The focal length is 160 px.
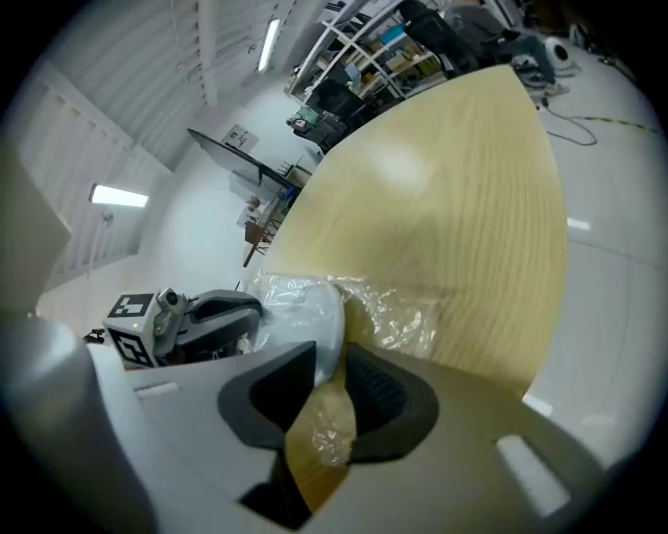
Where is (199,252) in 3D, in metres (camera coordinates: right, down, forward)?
(-2.539, -0.235, 2.453)

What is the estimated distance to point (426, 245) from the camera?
0.100 m

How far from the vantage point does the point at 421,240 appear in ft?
0.346

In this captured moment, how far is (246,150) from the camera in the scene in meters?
2.343

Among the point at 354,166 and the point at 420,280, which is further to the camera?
the point at 354,166

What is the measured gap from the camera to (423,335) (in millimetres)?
78

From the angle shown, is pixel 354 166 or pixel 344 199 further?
pixel 354 166

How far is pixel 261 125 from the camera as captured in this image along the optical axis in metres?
2.334

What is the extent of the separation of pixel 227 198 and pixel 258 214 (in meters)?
1.222

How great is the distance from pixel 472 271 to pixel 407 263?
0.044 m

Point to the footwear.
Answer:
[308, 318]

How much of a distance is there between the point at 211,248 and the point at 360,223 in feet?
11.038

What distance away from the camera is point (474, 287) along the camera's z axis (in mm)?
67

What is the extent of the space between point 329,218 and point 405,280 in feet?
0.580

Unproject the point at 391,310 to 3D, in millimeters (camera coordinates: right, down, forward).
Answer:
(39, 30, 100)

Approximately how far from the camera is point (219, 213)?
8.216 ft

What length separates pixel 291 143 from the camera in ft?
8.880

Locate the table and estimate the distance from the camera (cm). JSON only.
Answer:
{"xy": [449, 187], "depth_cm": 10.1}

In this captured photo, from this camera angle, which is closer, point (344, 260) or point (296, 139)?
point (344, 260)
